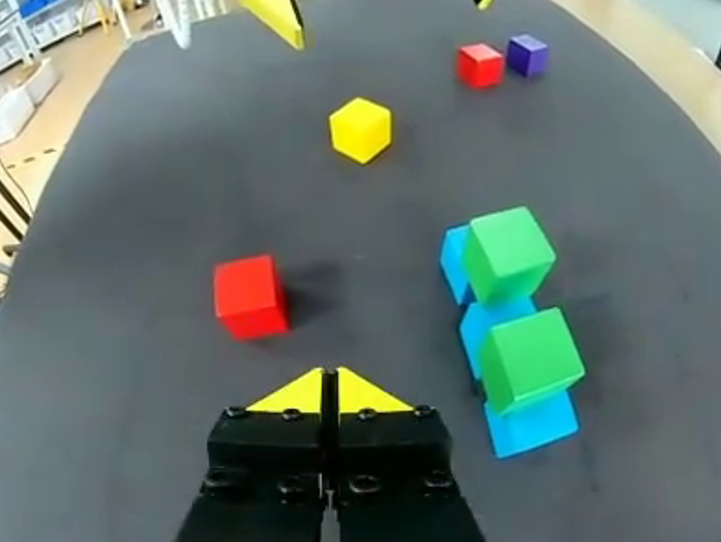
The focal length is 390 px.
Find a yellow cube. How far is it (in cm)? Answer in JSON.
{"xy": [359, 124], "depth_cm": 25.6}
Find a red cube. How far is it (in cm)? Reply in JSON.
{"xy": [248, 291], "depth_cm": 18.2}
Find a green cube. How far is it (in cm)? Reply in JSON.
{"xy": [531, 363], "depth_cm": 11.9}
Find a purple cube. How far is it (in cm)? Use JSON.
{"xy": [527, 54], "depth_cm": 31.8}
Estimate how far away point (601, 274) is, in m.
0.20
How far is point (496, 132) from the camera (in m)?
0.28
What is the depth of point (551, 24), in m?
0.42
